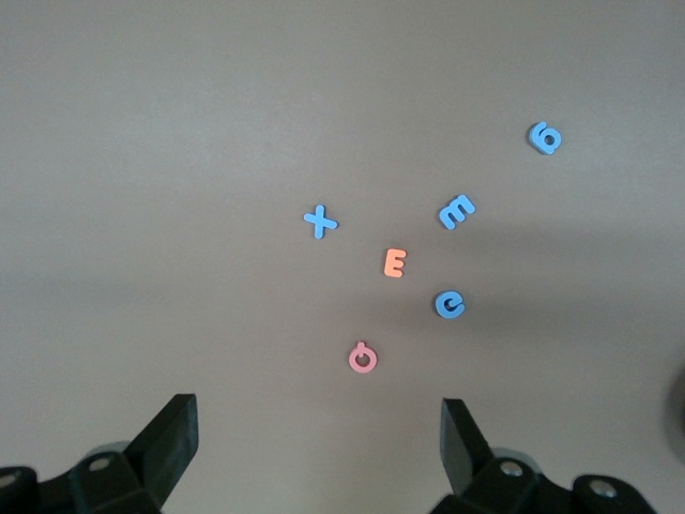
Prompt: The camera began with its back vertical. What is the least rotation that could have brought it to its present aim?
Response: 79 deg

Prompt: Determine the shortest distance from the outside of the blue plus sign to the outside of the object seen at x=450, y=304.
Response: 14.2 cm

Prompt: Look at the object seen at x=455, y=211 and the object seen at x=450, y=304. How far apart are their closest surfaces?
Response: 7.0 cm

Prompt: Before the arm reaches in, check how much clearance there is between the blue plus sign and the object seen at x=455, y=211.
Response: 11.5 cm

